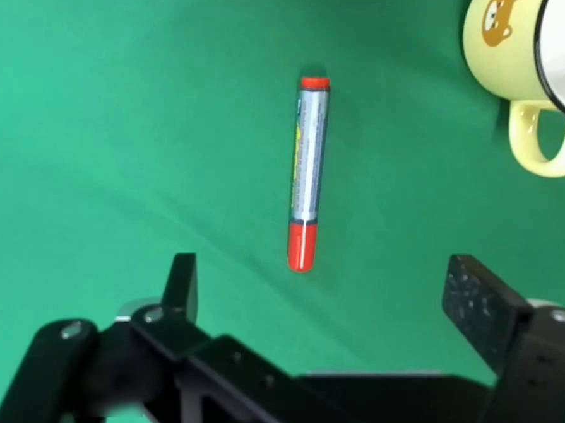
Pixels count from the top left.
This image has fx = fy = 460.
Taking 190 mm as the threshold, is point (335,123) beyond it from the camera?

Yes

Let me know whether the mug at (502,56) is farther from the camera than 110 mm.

Yes

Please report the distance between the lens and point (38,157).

288 mm

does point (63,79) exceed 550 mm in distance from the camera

No

